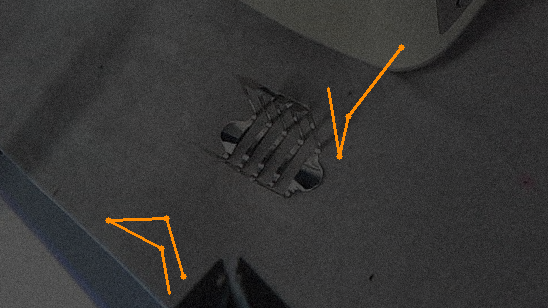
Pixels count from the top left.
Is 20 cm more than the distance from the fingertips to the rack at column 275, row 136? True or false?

false

